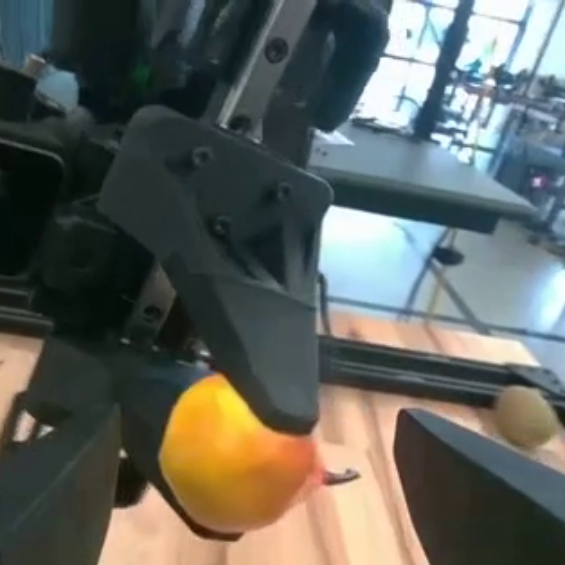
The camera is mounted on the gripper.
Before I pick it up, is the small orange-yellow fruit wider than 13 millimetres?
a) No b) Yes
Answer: b)
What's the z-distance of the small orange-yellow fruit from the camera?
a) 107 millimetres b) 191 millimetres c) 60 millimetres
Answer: a)
